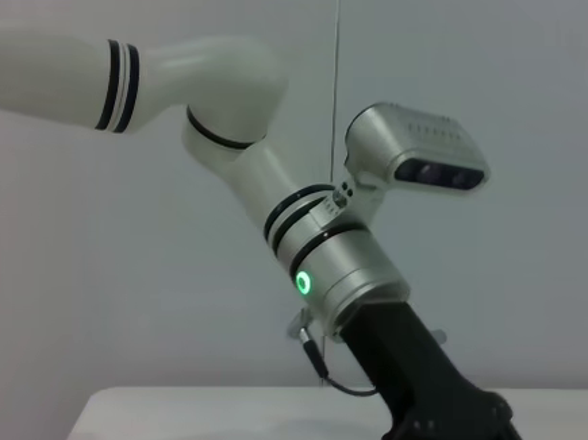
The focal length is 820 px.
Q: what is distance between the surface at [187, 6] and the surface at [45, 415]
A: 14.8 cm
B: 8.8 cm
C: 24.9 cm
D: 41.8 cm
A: D
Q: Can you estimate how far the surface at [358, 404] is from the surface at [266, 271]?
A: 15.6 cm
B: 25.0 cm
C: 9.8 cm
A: A
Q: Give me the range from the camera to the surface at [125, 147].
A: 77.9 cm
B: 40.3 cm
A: A
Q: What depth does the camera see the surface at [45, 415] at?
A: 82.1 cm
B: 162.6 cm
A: A
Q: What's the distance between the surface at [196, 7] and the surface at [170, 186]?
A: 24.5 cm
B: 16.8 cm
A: B
